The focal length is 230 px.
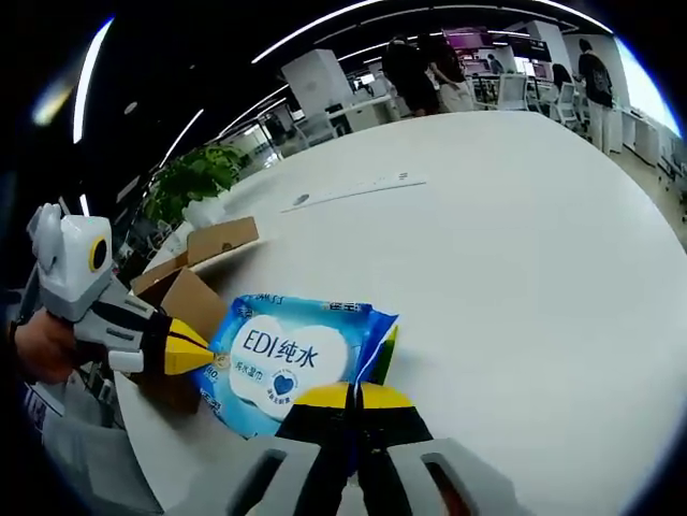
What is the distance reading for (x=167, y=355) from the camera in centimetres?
12.2

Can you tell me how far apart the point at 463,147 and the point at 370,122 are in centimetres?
276.8

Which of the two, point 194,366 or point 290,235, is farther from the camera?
point 290,235

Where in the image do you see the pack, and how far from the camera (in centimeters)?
(284, 360), 14.4 centimeters

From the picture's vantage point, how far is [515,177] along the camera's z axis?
24.4 cm

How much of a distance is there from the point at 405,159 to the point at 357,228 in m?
0.231

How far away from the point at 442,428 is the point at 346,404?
0.075 metres

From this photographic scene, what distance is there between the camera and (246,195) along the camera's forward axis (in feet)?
2.531

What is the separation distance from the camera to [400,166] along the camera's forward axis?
0.388m

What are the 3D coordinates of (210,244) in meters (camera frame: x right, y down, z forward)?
(-0.191, -0.042, 0.258)

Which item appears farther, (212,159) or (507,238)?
(212,159)

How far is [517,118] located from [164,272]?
1.071m

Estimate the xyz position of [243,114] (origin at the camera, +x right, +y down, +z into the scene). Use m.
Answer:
(-2.842, -4.149, 4.223)

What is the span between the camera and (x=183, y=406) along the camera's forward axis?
0.169m

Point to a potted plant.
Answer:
(199, 177)

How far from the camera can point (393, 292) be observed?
199 mm

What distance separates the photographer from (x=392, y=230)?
262 mm

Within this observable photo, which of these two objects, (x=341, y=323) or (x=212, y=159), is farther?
(x=212, y=159)

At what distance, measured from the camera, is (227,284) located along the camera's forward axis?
13.28 inches
